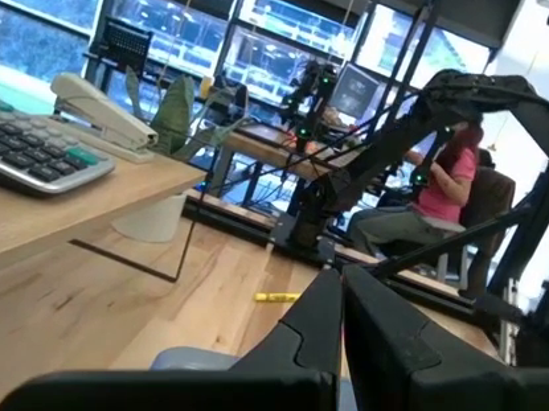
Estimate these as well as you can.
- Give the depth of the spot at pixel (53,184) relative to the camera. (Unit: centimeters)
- 28.7 centimeters
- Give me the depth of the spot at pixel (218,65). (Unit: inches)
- 146.0 inches
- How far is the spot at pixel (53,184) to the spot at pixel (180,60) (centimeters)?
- 369.4 centimeters
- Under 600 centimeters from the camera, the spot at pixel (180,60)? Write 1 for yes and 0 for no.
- 1
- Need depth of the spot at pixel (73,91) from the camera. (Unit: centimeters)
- 45.1 centimeters
